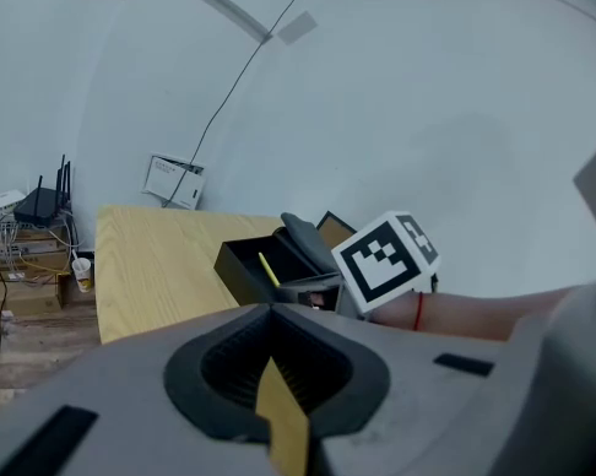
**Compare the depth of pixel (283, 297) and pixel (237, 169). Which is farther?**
pixel (237, 169)

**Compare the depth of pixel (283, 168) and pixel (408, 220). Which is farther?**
pixel (283, 168)

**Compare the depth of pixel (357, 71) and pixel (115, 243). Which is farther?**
pixel (357, 71)

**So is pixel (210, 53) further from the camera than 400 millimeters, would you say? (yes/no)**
yes

